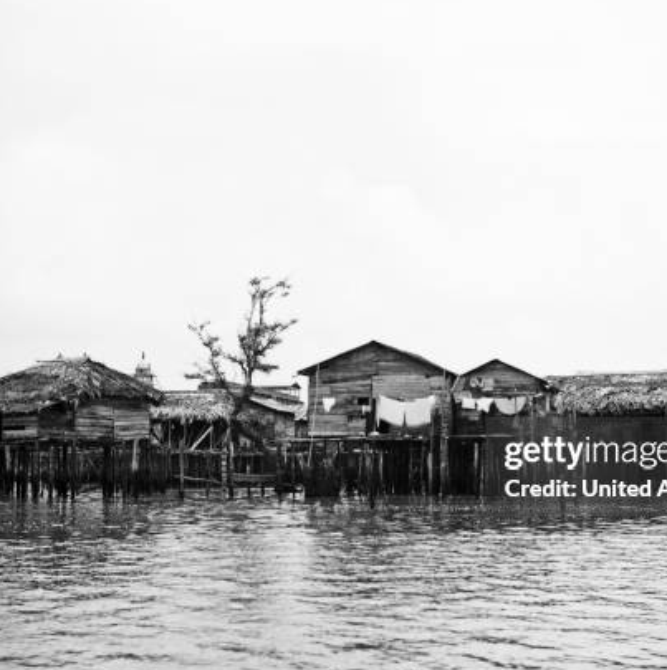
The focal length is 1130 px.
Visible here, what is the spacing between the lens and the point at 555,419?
126ft

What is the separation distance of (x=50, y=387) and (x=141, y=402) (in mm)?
5082

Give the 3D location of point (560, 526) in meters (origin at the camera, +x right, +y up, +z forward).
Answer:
(5.31, -4.50, 26.45)

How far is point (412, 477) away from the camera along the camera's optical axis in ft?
115

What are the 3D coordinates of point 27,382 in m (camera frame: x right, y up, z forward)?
(-12.30, -1.92, 46.47)

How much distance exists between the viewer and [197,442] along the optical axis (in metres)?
59.3

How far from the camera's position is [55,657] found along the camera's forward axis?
11.1 m

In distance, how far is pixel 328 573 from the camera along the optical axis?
1763 cm

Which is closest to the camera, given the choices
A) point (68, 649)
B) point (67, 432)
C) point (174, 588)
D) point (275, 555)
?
point (68, 649)

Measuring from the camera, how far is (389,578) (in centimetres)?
1689

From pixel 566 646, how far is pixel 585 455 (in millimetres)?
24363

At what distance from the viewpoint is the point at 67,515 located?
31.8 metres

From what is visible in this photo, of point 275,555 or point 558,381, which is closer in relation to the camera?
point 275,555

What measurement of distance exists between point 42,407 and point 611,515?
79.3ft

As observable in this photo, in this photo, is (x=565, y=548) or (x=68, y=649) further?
(x=565, y=548)

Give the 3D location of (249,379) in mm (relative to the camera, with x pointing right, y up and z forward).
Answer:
(-3648, -1937, 49588)

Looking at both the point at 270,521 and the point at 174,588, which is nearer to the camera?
the point at 174,588

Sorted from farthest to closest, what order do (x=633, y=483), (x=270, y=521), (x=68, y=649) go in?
(x=633, y=483) > (x=270, y=521) > (x=68, y=649)

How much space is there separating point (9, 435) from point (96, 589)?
32008 mm

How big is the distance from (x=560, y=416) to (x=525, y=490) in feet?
21.5

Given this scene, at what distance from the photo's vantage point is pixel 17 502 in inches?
1501

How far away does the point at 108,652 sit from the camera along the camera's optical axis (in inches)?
444

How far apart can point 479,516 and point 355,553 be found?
9162 millimetres
